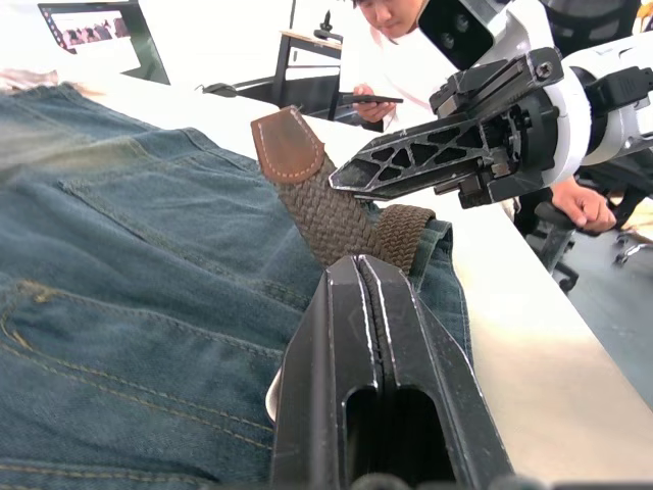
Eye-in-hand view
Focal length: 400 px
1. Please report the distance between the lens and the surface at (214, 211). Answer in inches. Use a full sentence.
From the viewpoint of this photo, the surface at (214, 211) is 11.7 inches away.
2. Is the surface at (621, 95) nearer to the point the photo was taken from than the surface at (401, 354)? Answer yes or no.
No.
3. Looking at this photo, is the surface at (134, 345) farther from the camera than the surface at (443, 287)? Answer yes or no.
No.
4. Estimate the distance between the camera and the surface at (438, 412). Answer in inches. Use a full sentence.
From where the picture was taken, the surface at (438, 412) is about 2.1 inches away.
